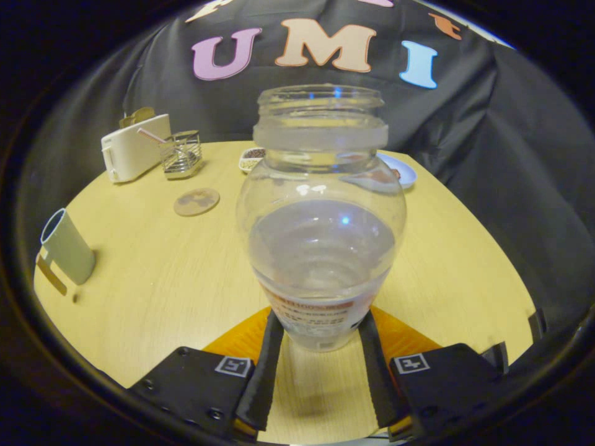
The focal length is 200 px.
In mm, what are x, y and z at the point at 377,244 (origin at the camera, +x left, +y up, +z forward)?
(-26, -8, 61)

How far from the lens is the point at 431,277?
202mm

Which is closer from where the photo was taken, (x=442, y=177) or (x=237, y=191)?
(x=237, y=191)

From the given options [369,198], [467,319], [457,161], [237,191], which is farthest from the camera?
[457,161]

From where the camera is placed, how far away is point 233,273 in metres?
0.212

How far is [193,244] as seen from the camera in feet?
0.795

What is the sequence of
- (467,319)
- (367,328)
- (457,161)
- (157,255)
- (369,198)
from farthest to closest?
(457,161) > (157,255) > (467,319) > (367,328) > (369,198)

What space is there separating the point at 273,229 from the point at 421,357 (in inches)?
3.50

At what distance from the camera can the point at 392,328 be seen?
0.096 m

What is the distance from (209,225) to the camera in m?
0.272

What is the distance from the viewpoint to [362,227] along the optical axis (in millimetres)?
59

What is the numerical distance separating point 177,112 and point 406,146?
95.9 centimetres

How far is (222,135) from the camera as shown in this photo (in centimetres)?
73.0

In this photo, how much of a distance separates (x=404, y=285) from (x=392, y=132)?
0.638 m

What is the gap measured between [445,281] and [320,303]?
221mm

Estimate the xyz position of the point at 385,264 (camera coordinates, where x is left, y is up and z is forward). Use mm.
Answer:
(-31, -17, 66)

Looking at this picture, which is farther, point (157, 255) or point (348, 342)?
point (157, 255)

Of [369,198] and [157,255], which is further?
[157,255]

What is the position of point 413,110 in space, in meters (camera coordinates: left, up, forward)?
(-0.382, 0.461, 0.518)

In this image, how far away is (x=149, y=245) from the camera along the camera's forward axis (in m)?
0.237

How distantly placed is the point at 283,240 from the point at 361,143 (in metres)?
0.040

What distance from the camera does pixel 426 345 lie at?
2.79 inches

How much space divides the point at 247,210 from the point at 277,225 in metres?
0.014
